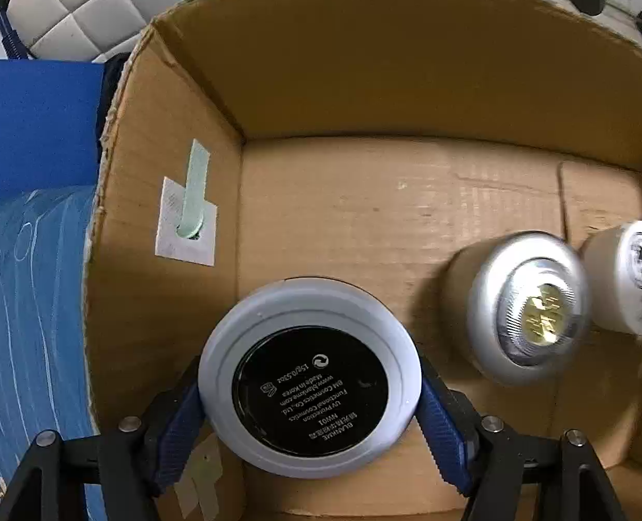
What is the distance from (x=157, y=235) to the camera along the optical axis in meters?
0.10

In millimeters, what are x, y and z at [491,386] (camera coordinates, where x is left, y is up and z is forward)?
(-95, -68, 146)

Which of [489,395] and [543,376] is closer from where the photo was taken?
[543,376]

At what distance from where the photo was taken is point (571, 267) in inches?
4.04

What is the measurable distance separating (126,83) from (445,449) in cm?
14.7

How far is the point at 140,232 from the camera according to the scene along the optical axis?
95 millimetres

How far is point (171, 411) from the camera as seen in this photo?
74 mm

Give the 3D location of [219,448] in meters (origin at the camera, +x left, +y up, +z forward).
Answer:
(0.049, -0.091, 0.129)

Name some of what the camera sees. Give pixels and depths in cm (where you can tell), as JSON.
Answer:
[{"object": "blue striped cover", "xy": [7, 296]}, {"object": "silver-lidded jar", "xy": [522, 309], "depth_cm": 10.4}, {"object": "open cardboard box", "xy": [359, 58], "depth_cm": 11.1}, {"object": "black label", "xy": [310, 384], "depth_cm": 8.8}, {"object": "white jar", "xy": [628, 275]}]

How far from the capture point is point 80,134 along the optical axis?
41.4cm

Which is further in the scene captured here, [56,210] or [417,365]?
[56,210]

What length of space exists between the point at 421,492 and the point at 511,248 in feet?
0.48

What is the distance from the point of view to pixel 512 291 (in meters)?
0.10

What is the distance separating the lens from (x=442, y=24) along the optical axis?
8.6cm

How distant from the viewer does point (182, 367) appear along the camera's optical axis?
0.387ft

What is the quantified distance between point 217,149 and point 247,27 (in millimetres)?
65

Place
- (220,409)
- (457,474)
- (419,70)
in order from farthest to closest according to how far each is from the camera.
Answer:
(419,70), (220,409), (457,474)

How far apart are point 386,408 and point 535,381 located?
0.248 feet
